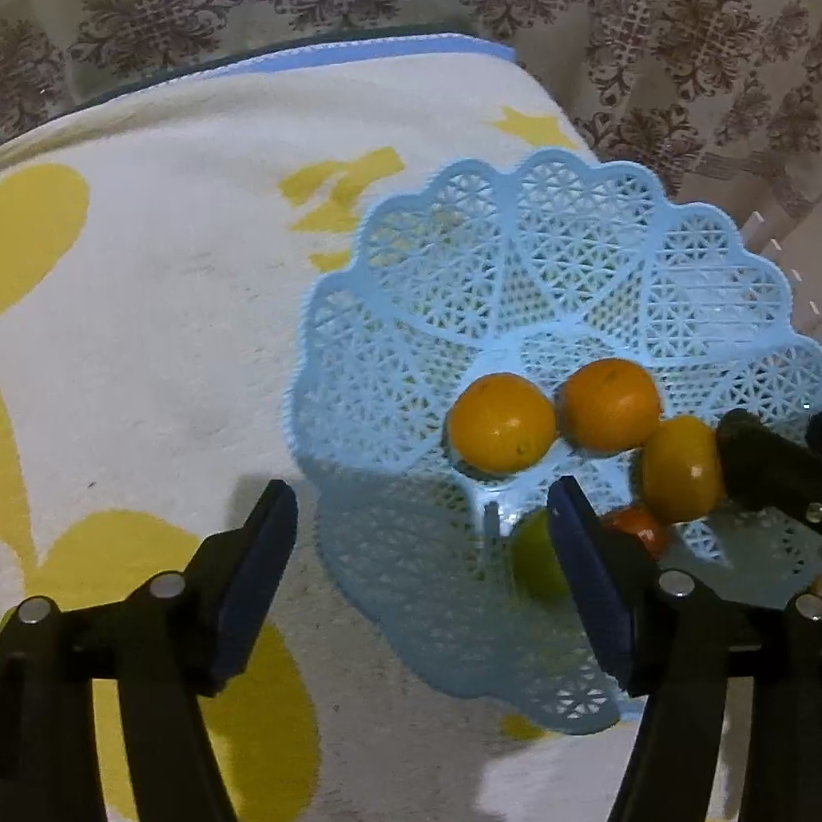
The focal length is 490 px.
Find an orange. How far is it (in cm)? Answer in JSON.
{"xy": [499, 422], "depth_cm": 16.3}
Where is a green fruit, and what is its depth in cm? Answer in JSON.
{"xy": [535, 566], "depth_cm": 15.3}
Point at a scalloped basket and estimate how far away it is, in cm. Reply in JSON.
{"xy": [557, 264], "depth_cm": 21.5}
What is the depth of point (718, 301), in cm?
19.7
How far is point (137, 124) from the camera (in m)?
0.27
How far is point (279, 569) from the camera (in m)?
0.10
